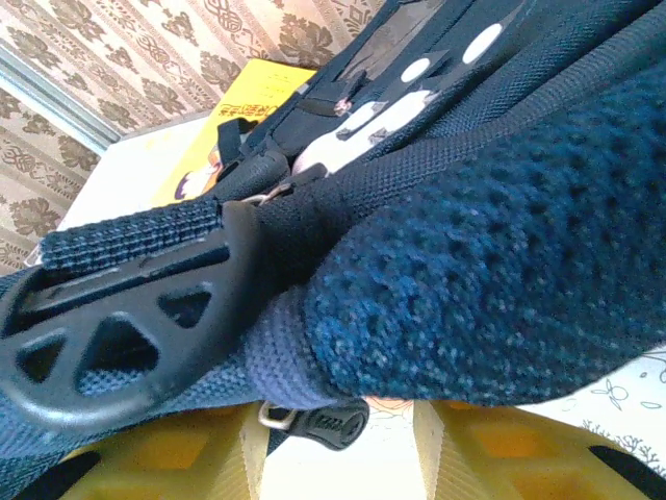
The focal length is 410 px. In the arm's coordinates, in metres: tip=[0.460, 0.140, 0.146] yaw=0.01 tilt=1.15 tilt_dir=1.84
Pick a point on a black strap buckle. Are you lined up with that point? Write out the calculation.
Black strap buckle: pixel (160, 317)
Spot straight below the gripper: (341, 404)
Offset right in the image ≈ 0.002 m
Offset up in the image ≈ -0.001 m
Image right, in the arm's axes = (cos(yaw), sin(yaw)) = (cos(0.01), sin(0.01)) = (1.000, 0.010)
Image up, in the arm's axes = (-sin(yaw), cos(yaw)) = (-0.010, 1.000)
Move = offset right · image right + offset up · image up = 0.002 · (1.000, 0.010) + (-0.001) · (-0.010, 1.000) = (0.002, -0.001) m
New position = tip + move = (0.460, 0.140) + (0.002, -0.001) = (0.462, 0.139) m
Distance to move = √(0.002² + (-0.001)²) = 0.002 m
Lined up (within 0.02 m)? 0.002 < 0.02, so yes
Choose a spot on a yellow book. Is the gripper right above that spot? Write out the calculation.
Yellow book: pixel (264, 83)
Spot straight below the gripper: (341, 404)
Offset right in the image ≈ -0.140 m
Offset up in the image ≈ 0.385 m
Image right, in the arm's axes = (cos(yaw), sin(yaw)) = (cos(0.01), sin(0.01)) = (1.000, 0.010)
Image up, in the arm's axes = (-sin(yaw), cos(yaw)) = (-0.010, 1.000)
Move = offset right · image right + offset up · image up = -0.140 · (1.000, 0.010) + 0.385 · (-0.010, 1.000) = (-0.144, 0.384) m
New position = tip + move = (0.460, 0.140) + (-0.144, 0.384) = (0.316, 0.524) m
Distance to move = √((-0.144)² + 0.384²) = 0.410 m
Lined up (within 0.02 m)? 0.410 ≥ 0.02, so no
